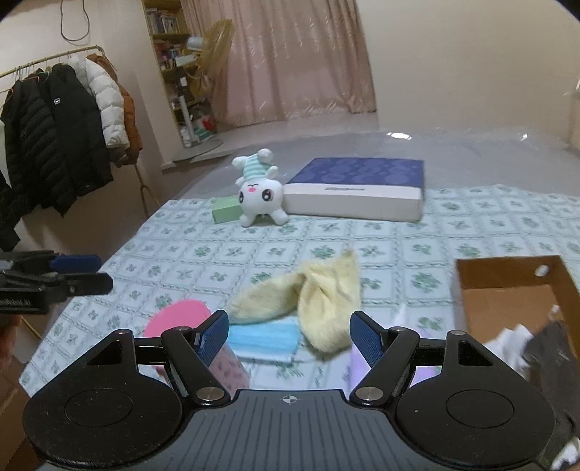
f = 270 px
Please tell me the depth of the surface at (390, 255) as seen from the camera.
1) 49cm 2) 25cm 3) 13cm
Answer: 1
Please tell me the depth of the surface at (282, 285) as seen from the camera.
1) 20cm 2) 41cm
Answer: 2
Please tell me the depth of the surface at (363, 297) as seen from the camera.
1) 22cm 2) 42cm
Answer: 2
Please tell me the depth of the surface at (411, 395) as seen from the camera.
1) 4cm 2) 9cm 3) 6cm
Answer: 3
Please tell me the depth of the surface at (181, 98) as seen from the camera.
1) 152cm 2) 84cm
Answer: 1
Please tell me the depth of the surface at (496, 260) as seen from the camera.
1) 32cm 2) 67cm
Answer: 1
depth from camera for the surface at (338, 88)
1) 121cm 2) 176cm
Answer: 2
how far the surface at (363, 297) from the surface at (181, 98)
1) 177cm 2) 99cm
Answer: 1
